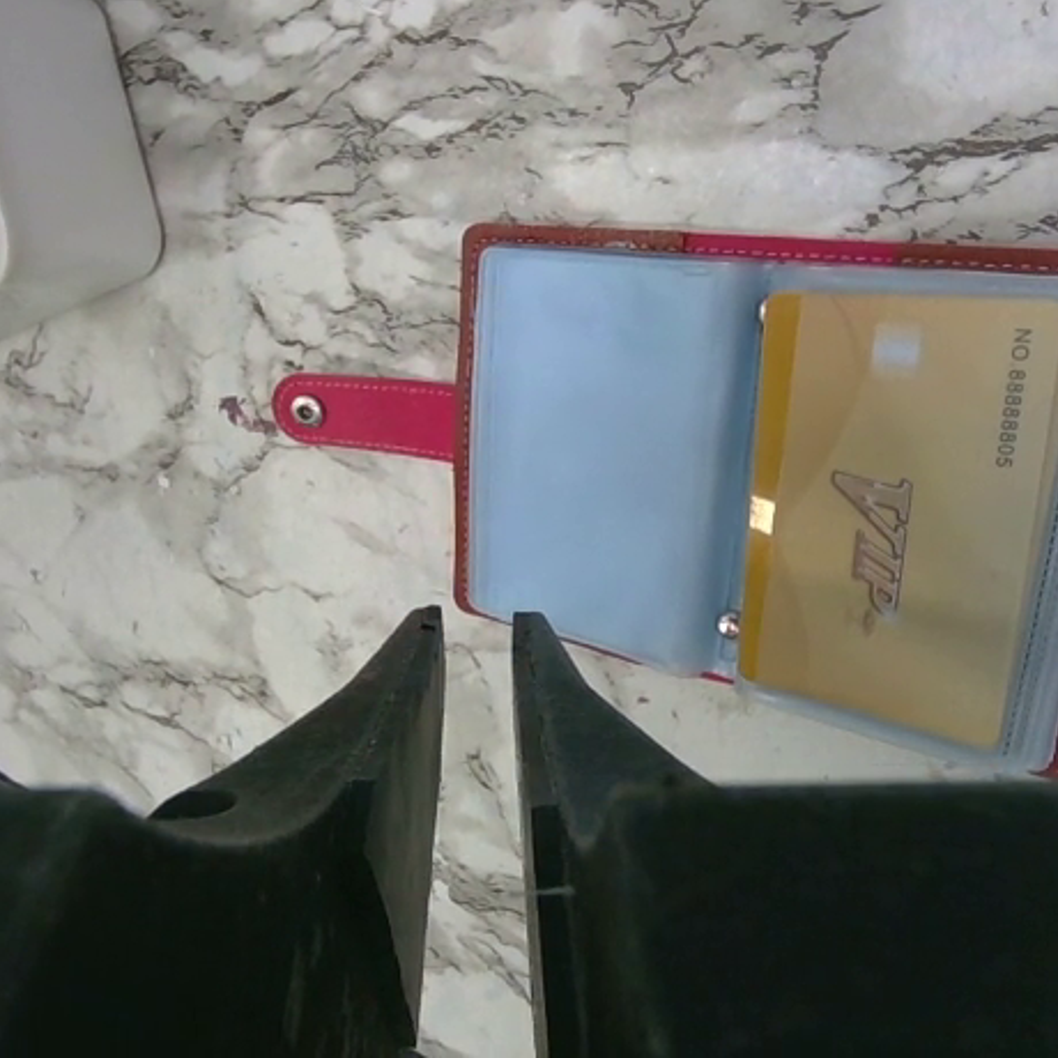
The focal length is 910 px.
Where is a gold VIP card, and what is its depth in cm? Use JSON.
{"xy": [911, 412], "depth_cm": 17.0}
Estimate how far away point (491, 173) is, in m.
0.223
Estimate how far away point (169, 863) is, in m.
0.041
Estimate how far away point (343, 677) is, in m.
0.290
